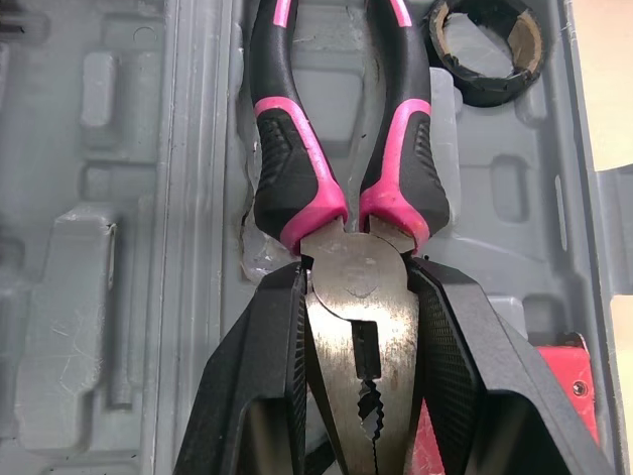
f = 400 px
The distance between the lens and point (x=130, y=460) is 4.4 inches.
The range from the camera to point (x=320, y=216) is 3.5 inches.
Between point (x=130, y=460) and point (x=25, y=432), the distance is 1.2 inches.
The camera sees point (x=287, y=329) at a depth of 2.7 inches.
